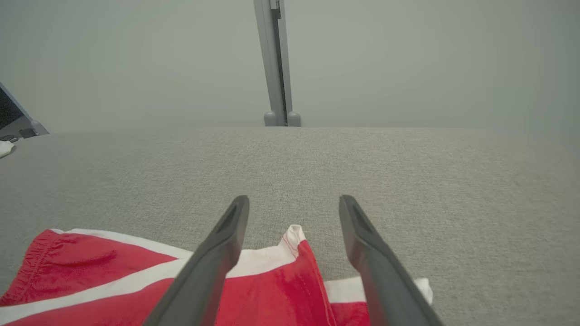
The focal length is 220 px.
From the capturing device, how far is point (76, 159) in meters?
0.334

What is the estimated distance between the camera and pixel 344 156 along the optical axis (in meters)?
0.281

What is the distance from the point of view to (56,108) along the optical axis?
792mm

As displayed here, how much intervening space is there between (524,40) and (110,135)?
2.838 feet

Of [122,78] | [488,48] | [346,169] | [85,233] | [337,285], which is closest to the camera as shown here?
[337,285]

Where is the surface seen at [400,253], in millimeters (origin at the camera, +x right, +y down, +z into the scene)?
(89, 58, 178)

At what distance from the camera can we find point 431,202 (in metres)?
0.216

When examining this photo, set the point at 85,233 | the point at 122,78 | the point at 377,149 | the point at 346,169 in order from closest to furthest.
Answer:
the point at 85,233 < the point at 346,169 < the point at 377,149 < the point at 122,78

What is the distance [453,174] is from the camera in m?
0.244

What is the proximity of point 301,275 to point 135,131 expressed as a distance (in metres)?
0.414

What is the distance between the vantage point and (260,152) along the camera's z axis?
0.300 m

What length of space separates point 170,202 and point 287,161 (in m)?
0.138

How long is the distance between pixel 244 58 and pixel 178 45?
17.8 cm

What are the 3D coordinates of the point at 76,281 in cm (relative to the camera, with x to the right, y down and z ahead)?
(-16.2, 7.6, 16.4)

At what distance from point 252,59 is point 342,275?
0.591m

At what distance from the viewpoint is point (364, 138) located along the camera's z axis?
320 mm

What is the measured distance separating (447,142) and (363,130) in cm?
11.1

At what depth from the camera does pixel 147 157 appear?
314 mm

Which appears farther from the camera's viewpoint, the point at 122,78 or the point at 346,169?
the point at 122,78

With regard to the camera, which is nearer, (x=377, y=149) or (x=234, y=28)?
(x=377, y=149)

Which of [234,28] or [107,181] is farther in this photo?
[234,28]

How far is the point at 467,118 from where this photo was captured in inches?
23.44

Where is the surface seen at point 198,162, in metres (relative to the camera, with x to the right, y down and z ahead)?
(-0.118, -0.025, 0.291)
